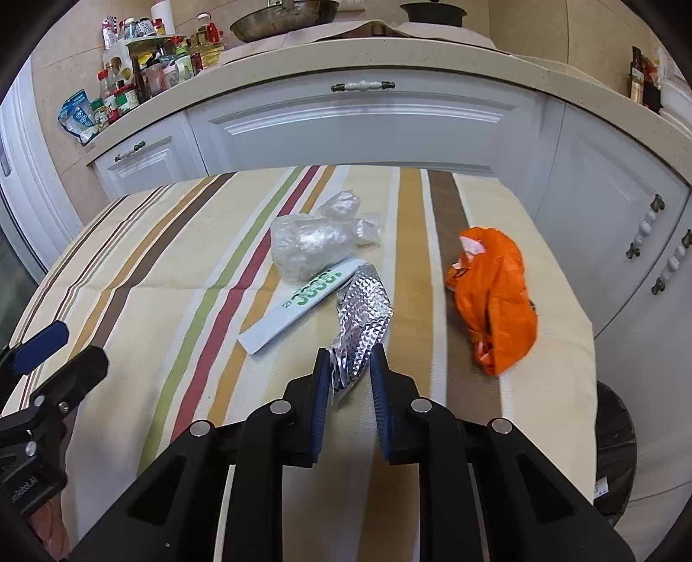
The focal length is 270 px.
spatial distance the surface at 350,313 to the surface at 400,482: 0.09 m.
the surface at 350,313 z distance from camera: 0.14 m.
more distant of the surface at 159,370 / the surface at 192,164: The surface at 192,164.
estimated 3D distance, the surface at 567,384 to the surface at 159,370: 0.25 m.
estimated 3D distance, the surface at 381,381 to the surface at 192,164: 0.67 m.
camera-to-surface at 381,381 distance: 0.09 m.
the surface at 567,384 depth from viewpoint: 0.11 m.
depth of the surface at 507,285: 0.10 m.
